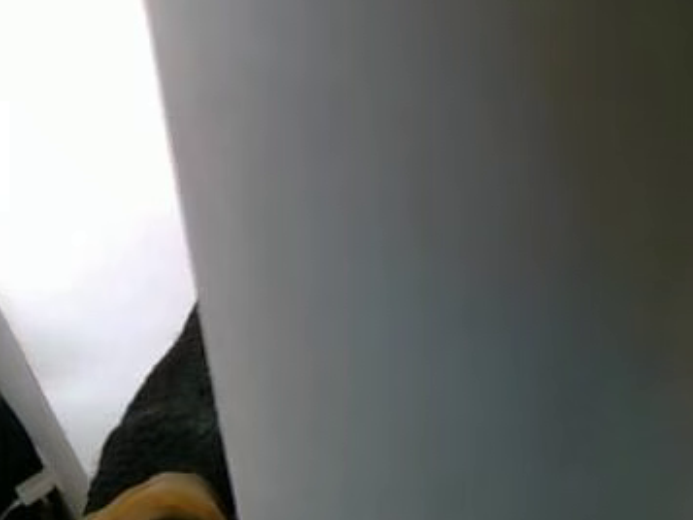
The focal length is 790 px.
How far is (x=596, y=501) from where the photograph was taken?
0.057 metres

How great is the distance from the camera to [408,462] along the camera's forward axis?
2.23 inches

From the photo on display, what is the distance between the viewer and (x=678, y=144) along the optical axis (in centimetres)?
4.5

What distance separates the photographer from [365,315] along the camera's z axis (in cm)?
5.4

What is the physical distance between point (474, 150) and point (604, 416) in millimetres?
21

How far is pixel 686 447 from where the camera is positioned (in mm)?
55

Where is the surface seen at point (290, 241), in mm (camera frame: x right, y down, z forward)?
(-4, -1, 54)

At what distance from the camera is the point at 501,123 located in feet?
0.152

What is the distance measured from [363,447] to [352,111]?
0.95 inches

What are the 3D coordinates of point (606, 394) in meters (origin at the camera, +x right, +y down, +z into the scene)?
(0.017, 0.009, 0.053)

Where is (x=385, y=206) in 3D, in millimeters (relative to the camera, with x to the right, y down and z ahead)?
(2, -4, 50)

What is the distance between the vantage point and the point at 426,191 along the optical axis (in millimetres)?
49

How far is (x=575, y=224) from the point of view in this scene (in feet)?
0.156

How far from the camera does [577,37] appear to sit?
0.044 metres
